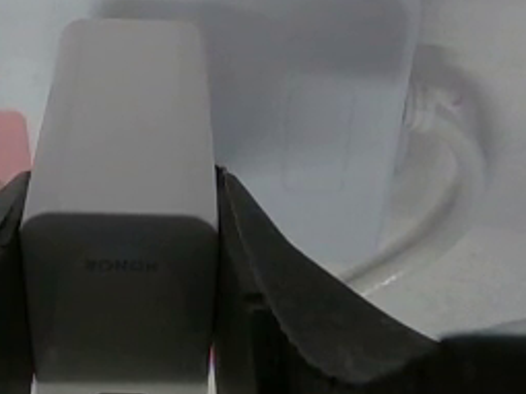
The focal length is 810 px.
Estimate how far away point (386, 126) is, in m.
0.18
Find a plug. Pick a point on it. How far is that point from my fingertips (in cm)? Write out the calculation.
Where the fingertips would meet: at (126, 191), depth ≈ 14.9 cm
Plug: at (118, 118), depth ≈ 13.4 cm
Forward = object depth - fingertip depth = 13.4 - 14.9 = -1.5 cm
Right of the fingertips ≈ -0.1 cm
Down from the fingertips ≈ -1.4 cm
Straight-line distance = √(forward² + right² + down²) = √((-1.5)² + (-0.1)² + (-1.4)²) = 2.1 cm
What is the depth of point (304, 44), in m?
0.17
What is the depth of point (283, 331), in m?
0.08
